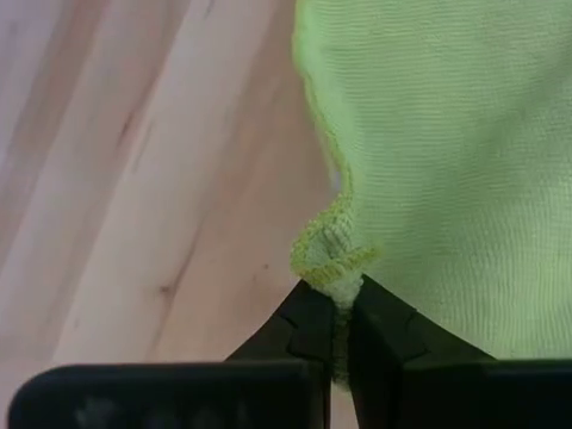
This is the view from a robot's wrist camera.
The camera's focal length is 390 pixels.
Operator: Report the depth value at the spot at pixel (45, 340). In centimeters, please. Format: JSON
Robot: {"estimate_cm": 18.9}
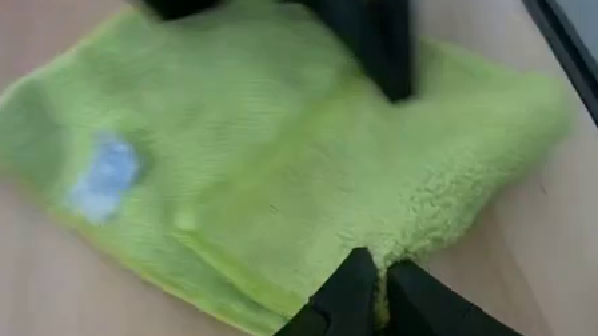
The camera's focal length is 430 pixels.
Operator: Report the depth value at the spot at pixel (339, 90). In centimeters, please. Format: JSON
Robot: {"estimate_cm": 17.7}
